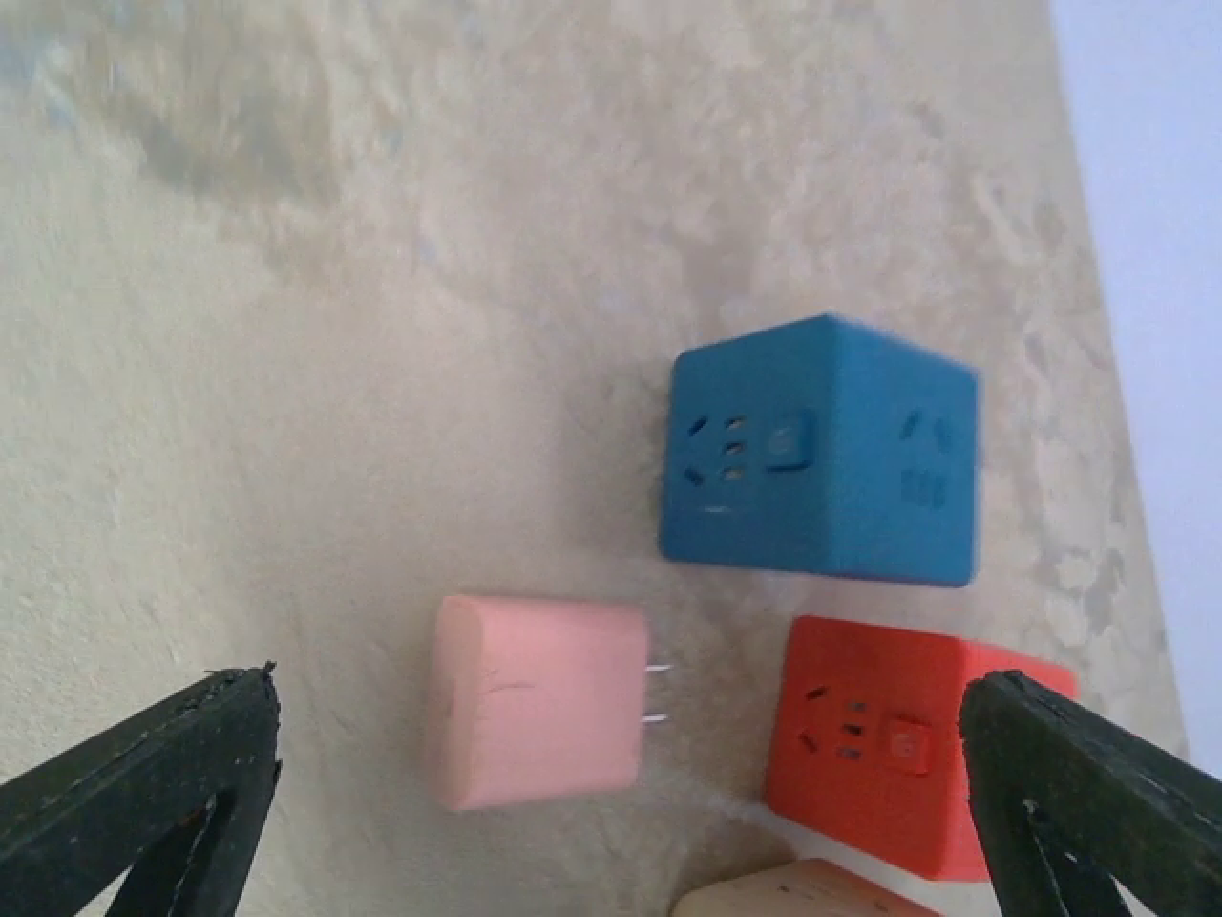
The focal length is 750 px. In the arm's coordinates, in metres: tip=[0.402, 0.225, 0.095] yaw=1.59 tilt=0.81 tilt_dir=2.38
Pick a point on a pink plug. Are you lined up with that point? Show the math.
Pink plug: pixel (537, 686)
Where the gripper would land if lowered straight down: (388, 631)
Offset right in the image ≈ 0.022 m
Offset up in the image ≈ -0.009 m
Image right, in the arm's axes = (cos(yaw), sin(yaw)) = (cos(1.59), sin(1.59)) = (-0.019, 1.000)
Image up, in the arm's axes = (-sin(yaw), cos(yaw)) = (-1.000, -0.019)
Move = offset right · image right + offset up · image up = 0.022 · (-0.019, 1.000) + (-0.009) · (-1.000, -0.019) = (0.009, 0.022) m
New position = tip + move = (0.402, 0.225) + (0.009, 0.022) = (0.411, 0.247) m
Length of the move = √(0.009² + 0.022²) = 0.024 m
Lined up (within 0.02 m)? 0.024 ≥ 0.02, so no
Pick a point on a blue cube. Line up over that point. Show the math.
Blue cube: pixel (821, 434)
Where the gripper would land if lowered straight down: (388, 631)
Offset right in the image ≈ 0.076 m
Offset up in the image ≈ 0.044 m
Image right, in the arm's axes = (cos(yaw), sin(yaw)) = (cos(1.59), sin(1.59)) = (-0.019, 1.000)
Image up, in the arm's axes = (-sin(yaw), cos(yaw)) = (-1.000, -0.019)
Move = offset right · image right + offset up · image up = 0.076 · (-0.019, 1.000) + 0.044 · (-1.000, -0.019) = (-0.045, 0.075) m
New position = tip + move = (0.402, 0.225) + (-0.045, 0.075) = (0.357, 0.300) m
Length of the move = √((-0.045)² + 0.075²) = 0.087 m
Already lined up (within 0.02 m)? 0.087 ≥ 0.02, so no
